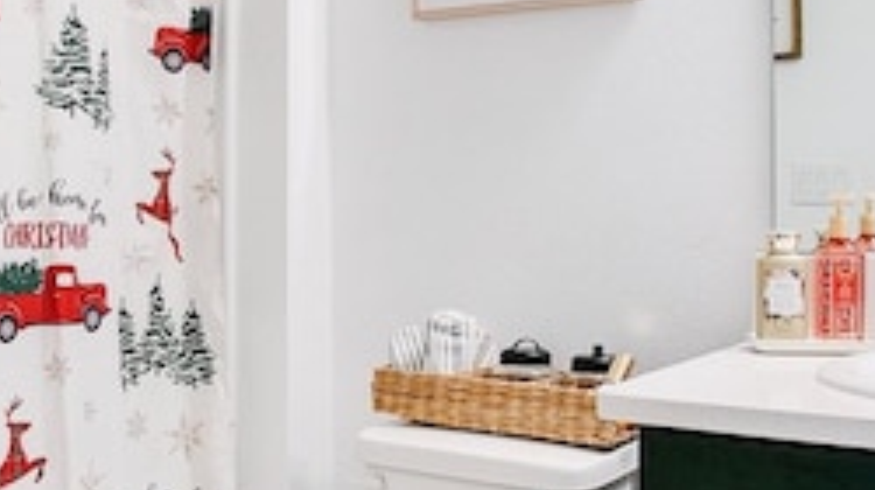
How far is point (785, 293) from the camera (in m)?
1.81
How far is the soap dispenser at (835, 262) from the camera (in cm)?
180.1
